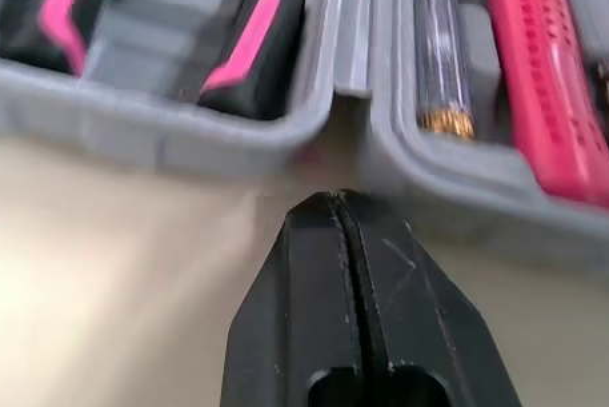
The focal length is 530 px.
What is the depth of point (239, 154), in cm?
9.0
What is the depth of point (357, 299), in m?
0.067
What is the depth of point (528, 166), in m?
0.100
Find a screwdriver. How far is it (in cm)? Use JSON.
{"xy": [559, 139], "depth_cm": 10.8}
